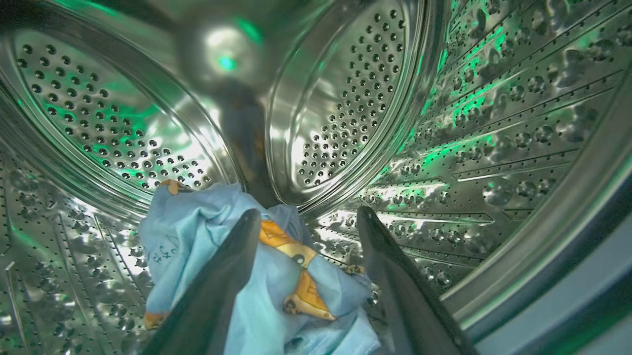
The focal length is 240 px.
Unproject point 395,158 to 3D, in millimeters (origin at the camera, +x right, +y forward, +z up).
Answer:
(108, 328, 16)

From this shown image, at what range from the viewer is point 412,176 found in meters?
0.300

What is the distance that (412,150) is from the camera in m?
0.308

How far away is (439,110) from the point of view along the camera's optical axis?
0.922 feet

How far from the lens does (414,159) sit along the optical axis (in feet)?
0.992

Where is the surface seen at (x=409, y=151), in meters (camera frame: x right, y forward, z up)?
(0.121, 0.312, 0.024)

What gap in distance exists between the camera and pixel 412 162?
11.94 inches

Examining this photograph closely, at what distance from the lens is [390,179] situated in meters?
0.325

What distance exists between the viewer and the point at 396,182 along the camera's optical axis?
317 mm

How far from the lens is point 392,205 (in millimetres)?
308

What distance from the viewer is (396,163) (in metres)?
0.325
